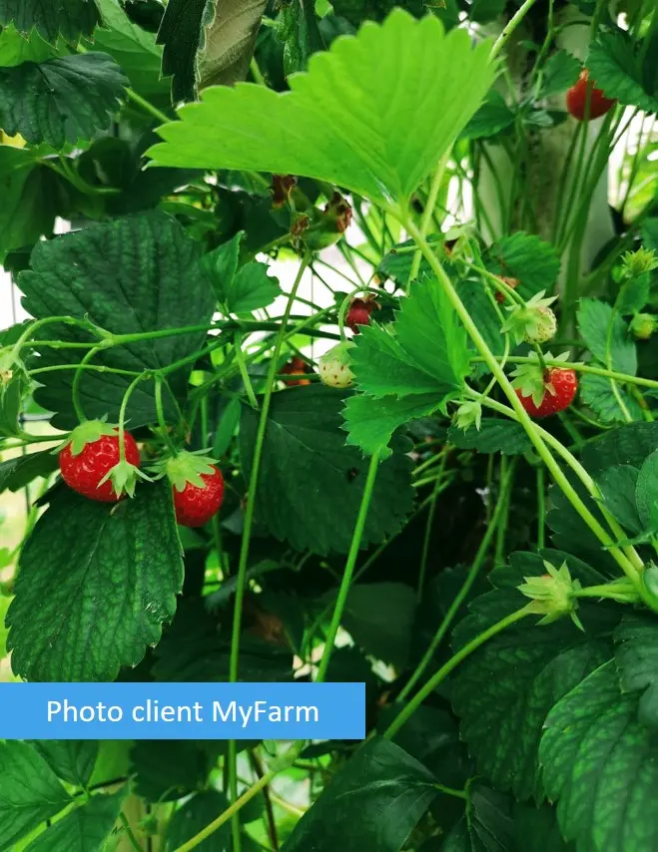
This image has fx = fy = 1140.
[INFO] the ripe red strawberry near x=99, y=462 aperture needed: 1 in
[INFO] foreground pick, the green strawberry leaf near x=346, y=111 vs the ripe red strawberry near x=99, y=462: the green strawberry leaf
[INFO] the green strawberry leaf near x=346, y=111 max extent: 4 in
